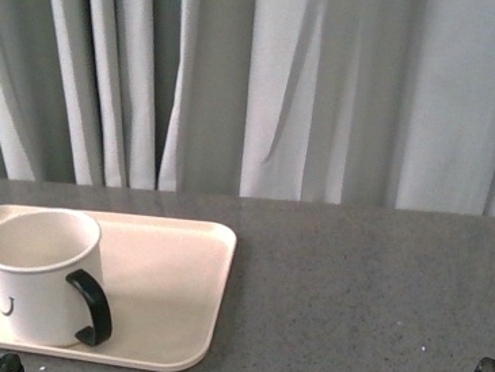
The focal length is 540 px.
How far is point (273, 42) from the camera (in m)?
0.552
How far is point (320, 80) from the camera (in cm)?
56.8
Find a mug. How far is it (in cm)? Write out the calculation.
Pixel: (42, 254)
Opposite edges: (36, 212), (53, 344)
Span in the image = sqrt((53 - 36)^2 + (344 - 212)^2) = 133 px
Real span: about 11.5 cm
Depth = focal length * real span / span in the image = 540 * 11.5 / 133 = 46.7 cm
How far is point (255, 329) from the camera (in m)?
0.473
